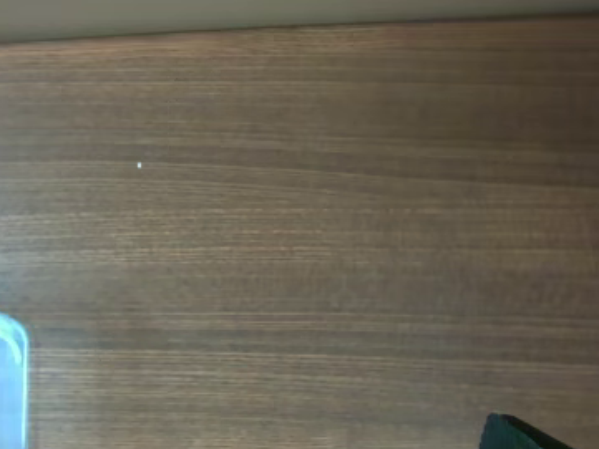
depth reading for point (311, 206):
37 cm
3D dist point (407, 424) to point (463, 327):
7 cm
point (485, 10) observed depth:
43 cm
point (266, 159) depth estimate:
38 cm
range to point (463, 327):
36 cm
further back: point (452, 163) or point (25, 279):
point (452, 163)
